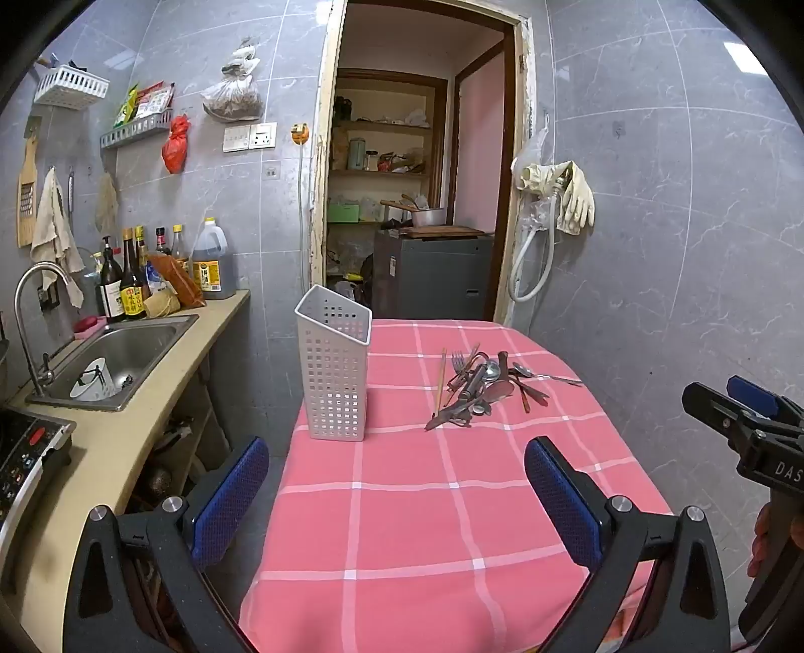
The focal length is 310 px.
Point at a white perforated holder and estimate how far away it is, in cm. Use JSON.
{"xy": [334, 369], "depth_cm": 32.7}
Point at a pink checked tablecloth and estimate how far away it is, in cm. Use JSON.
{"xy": [427, 503], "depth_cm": 28.4}
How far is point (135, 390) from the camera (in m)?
0.388
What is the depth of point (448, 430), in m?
0.397
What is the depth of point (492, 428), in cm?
40.7
